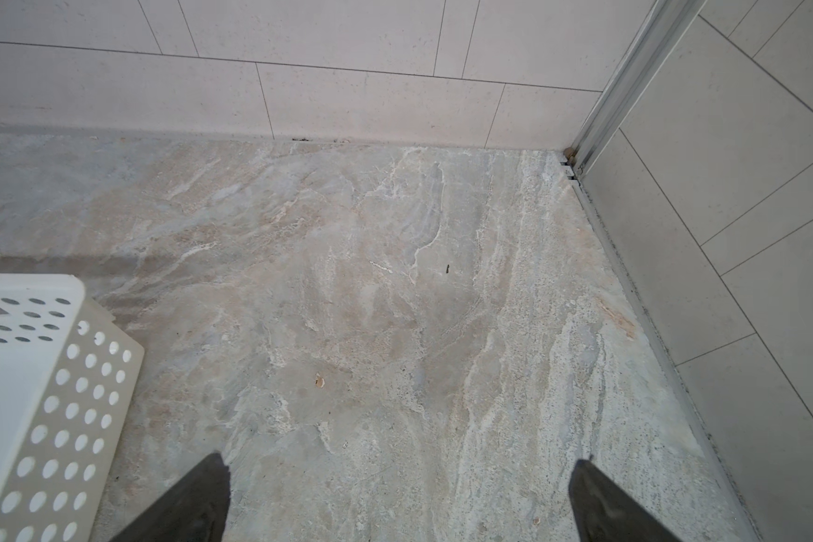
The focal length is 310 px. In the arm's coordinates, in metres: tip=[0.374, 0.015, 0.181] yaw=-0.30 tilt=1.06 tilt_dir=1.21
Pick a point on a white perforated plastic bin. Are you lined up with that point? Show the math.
White perforated plastic bin: pixel (60, 362)
Spot straight below the gripper: (398, 494)
Offset right in the picture ~ -0.204 m
Offset up in the picture ~ 0.054 m
Picture right, in the arm's axes = (cos(yaw), sin(yaw)) = (cos(-0.30), sin(-0.30)) = (0.955, -0.296)
Picture up, in the arm's axes = (-sin(yaw), cos(yaw)) = (0.296, 0.955)
Move = offset right * picture right + offset up * picture up = -0.204 * (0.955, -0.296) + 0.054 * (0.296, 0.955) = (-0.179, 0.112) m
Target = tip + move = (0.374, 0.015) + (-0.179, 0.112) = (0.195, 0.127) m
Length of the move = sqrt((-0.179)**2 + 0.112**2) = 0.211 m
Lined up (within 0.02 m)? 0.211 >= 0.02, so no
